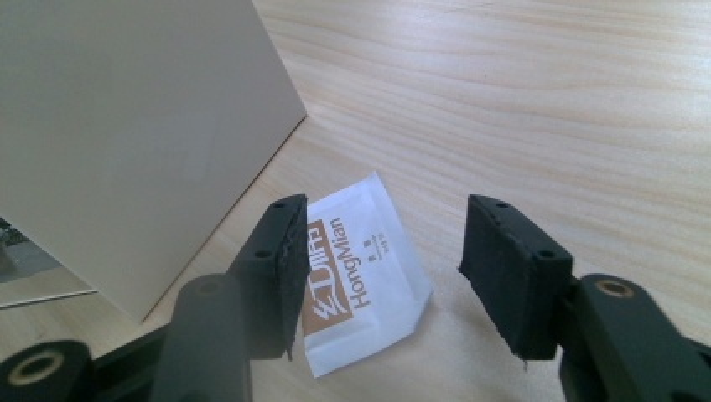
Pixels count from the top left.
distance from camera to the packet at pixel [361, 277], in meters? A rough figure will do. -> 0.14 m
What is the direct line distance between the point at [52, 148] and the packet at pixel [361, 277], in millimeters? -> 107 mm
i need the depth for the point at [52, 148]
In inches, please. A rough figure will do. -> 4 in
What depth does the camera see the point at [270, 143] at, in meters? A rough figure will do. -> 0.18 m
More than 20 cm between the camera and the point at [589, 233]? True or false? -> false
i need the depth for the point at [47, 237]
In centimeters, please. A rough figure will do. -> 11 cm
